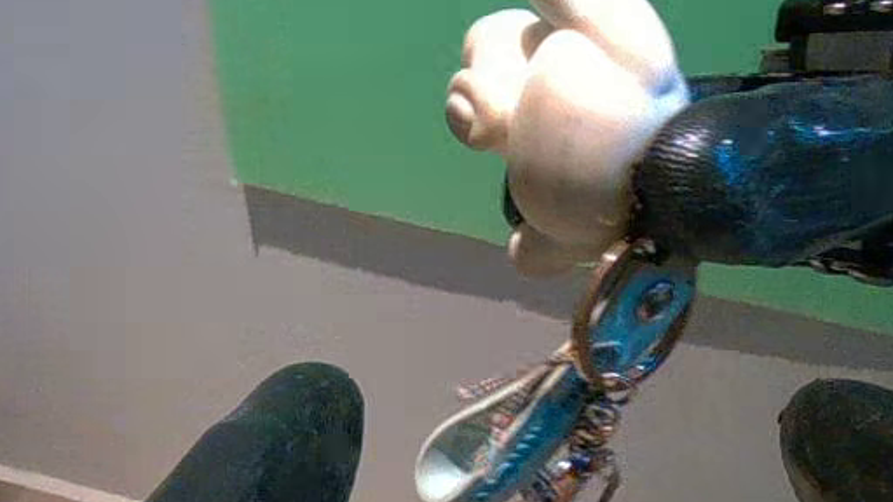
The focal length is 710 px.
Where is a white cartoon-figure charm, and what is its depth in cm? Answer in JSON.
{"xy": [564, 89], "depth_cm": 9.7}
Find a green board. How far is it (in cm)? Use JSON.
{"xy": [339, 27], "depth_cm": 40.3}
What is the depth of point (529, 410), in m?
0.12
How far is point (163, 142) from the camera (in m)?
0.49
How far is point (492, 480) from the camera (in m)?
0.13
